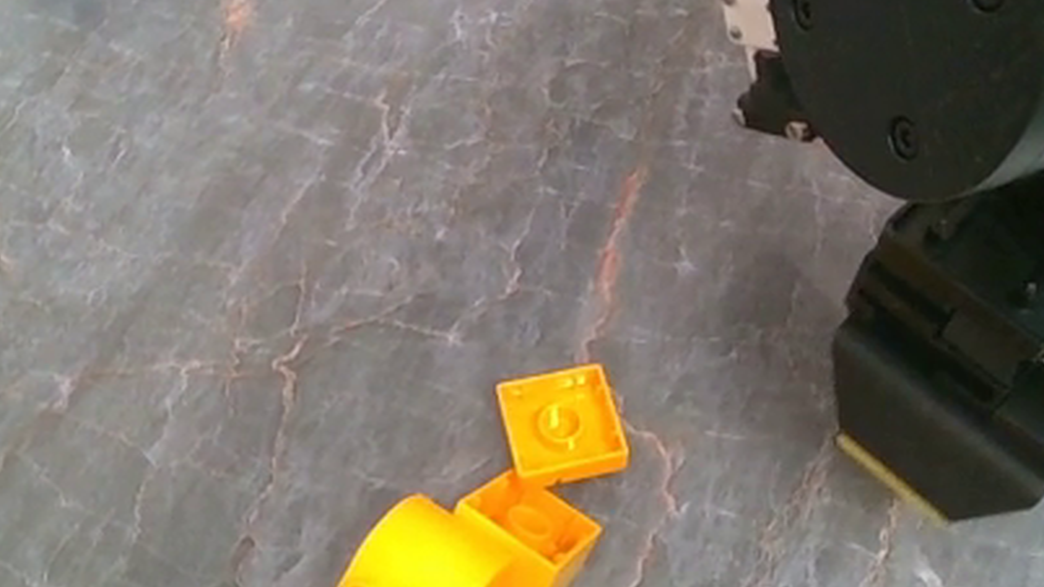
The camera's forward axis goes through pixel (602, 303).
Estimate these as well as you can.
Locate the orange square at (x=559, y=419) in 3D relative to the camera. Output x, y, z in centimeters, where the axes are x forward, y right, z down. Answer: (29.7, -1.3, 3.4)
